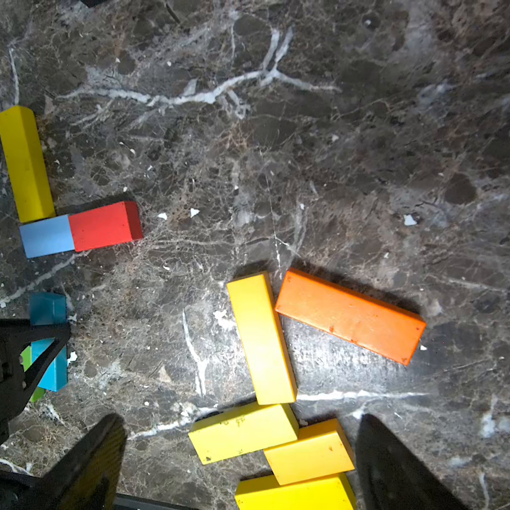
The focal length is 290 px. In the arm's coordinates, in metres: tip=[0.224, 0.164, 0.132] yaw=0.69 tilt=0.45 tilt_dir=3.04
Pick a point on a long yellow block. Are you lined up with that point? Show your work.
Long yellow block: pixel (24, 162)
Where the gripper would land: (289, 316)
Error right in the picture ≈ -0.231 m
Error up in the picture ≈ 0.104 m
Picture right, in the arm's axes = (cos(yaw), sin(yaw)) = (cos(0.69), sin(0.69)) = (0.771, 0.637)
Picture up, in the arm's axes = (-sin(yaw), cos(yaw)) = (-0.637, 0.771)
Move = error right * picture right + error up * picture up = -0.231 * (0.771, 0.637) + 0.104 * (-0.637, 0.771) = (-0.244, -0.067) m
Goal = tip + move = (0.224, 0.164) + (-0.244, -0.067) = (-0.020, 0.097) m
Length of the move = sqrt((-0.244)^2 + (-0.067)^2) = 0.253 m
Lined up (within 0.02 m)? 0.253 >= 0.02, so no
